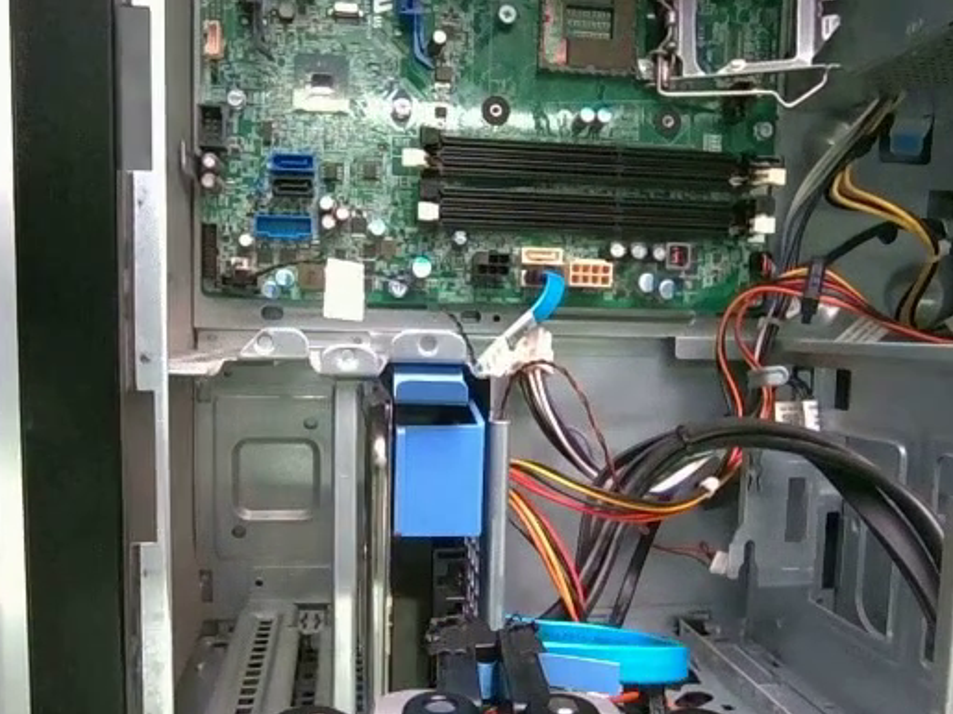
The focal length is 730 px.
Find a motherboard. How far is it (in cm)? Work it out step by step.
Position in the image: (433, 111)
Endpoints: (197, 124), (774, 124)
Size in the image = 774 − 197 = 577 px
True size ≈ 24.2 cm
Depth = focal length × true size / size in the image = 730 × 24.2 / 577 = 30.6 cm
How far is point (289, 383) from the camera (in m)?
0.315
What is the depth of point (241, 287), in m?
0.291
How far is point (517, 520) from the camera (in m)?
0.270
